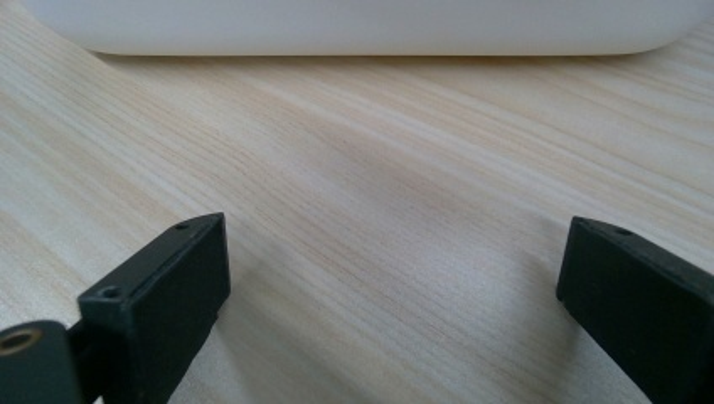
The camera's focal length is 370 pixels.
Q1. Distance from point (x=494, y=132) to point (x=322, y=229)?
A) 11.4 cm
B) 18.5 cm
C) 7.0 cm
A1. C

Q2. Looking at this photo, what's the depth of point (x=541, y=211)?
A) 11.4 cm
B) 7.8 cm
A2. A

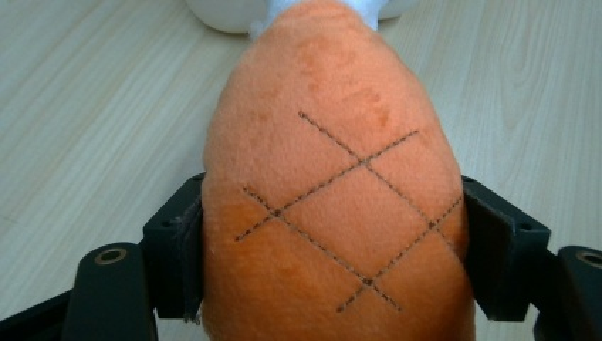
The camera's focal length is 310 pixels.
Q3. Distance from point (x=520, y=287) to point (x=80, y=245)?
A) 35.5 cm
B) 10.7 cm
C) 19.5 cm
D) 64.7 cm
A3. C

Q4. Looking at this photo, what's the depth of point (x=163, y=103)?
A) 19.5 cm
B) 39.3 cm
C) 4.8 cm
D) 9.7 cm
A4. A

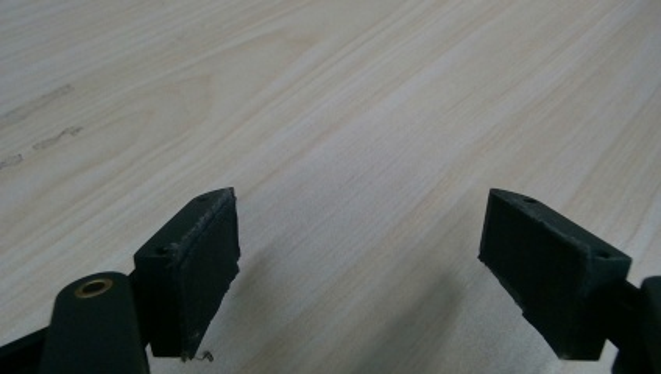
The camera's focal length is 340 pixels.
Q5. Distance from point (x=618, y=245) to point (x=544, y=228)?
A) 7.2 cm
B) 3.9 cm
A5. A

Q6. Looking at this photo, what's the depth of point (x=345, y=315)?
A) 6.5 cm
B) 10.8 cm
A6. B

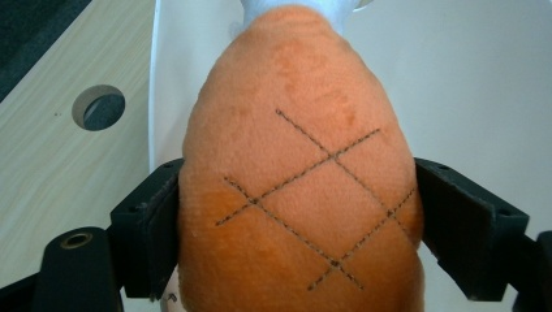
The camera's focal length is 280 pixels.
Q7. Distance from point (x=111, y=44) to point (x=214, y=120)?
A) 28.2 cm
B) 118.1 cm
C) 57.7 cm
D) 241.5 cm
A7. A

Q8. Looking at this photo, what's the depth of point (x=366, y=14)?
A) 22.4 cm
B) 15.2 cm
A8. A

